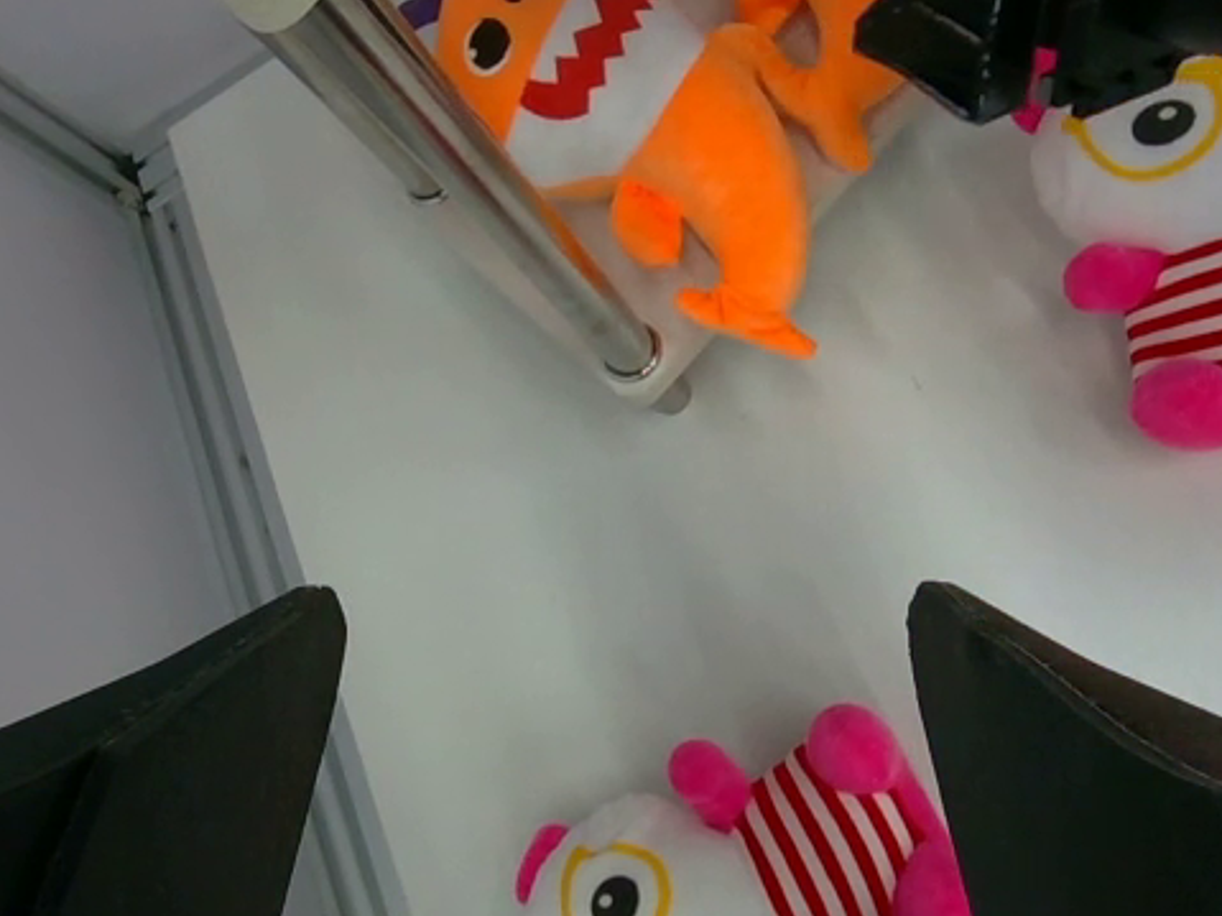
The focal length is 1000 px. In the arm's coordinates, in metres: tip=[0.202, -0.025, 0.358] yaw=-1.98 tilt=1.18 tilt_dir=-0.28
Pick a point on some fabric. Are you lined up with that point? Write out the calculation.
Fabric: pixel (825, 850)
Spot straight below the gripper: (850, 717)
Gap right in the image ≈ -0.013 m
Gap up in the image ≈ -0.051 m
Image right, in the arm's axes = (cos(yaw), sin(yaw)) = (cos(-1.98), sin(-1.98)) = (-0.398, -0.917)
Image up, in the arm's axes = (-sin(yaw), cos(yaw)) = (0.917, -0.398)
Move = gap right × image right + gap up × image up = -0.013 × (-0.398, -0.917) + (-0.051) × (0.917, -0.398) = (-0.042, 0.032) m
New position = tip + move = (0.202, -0.025) + (-0.042, 0.032) = (0.160, 0.007) m
Distance to move = √((-0.042)² + 0.032²) = 0.053 m
Lined up (within 0.02 m)? 0.053 ≥ 0.02, so no
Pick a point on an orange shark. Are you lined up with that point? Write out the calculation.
Orange shark: pixel (639, 110)
Spot straight below the gripper: (850, 717)
Gap right in the image ≈ -0.059 m
Gap up in the image ≈ 0.241 m
Image right, in the arm's axes = (cos(yaw), sin(yaw)) = (cos(-1.98), sin(-1.98)) = (-0.398, -0.917)
Image up, in the arm's axes = (-sin(yaw), cos(yaw)) = (0.917, -0.398)
Move = gap right × image right + gap up × image up = -0.059 × (-0.398, -0.917) + 0.241 × (0.917, -0.398) = (0.244, -0.042) m
New position = tip + move = (0.202, -0.025) + (0.244, -0.042) = (0.446, -0.067) m
Distance to move = √(0.244² + (-0.042)²) = 0.248 m
Lined up (within 0.02 m)? 0.248 ≥ 0.02, so no
